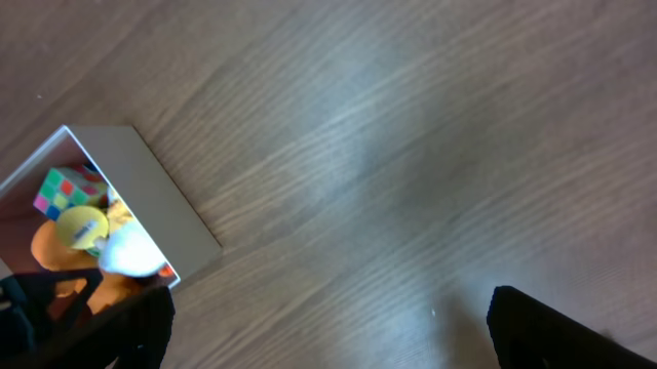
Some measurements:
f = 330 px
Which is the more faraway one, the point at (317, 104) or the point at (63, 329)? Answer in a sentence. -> Depth comparison of the point at (317, 104) and the point at (63, 329): the farther is the point at (317, 104).
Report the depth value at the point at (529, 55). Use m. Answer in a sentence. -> From the lens, the point at (529, 55) is about 0.330 m away.
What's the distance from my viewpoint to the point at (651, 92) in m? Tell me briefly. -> The point at (651, 92) sits 0.319 m from the camera.
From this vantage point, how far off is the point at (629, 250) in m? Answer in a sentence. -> Along the camera's viewing axis, the point at (629, 250) is 0.345 m out.
